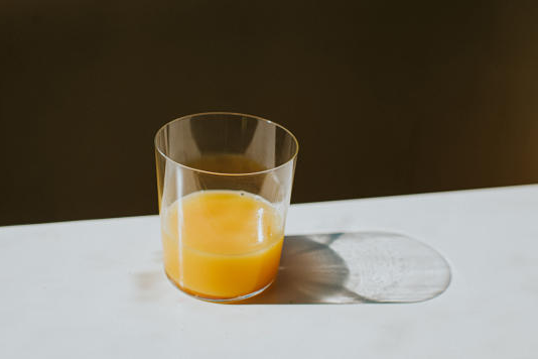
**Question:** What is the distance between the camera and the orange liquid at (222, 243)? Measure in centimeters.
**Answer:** It's 61.4 cm away.

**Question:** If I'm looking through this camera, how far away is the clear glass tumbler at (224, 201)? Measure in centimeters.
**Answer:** Its depth is about 62.5 cm.

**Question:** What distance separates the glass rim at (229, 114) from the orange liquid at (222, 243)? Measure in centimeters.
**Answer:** Around 8.5 cm, point to point.

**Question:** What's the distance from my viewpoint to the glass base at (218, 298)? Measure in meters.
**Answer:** Looks like 0.631 m.

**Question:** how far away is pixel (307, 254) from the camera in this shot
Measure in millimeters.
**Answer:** Around 677 mm.

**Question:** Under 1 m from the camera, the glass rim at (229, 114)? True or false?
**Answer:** true

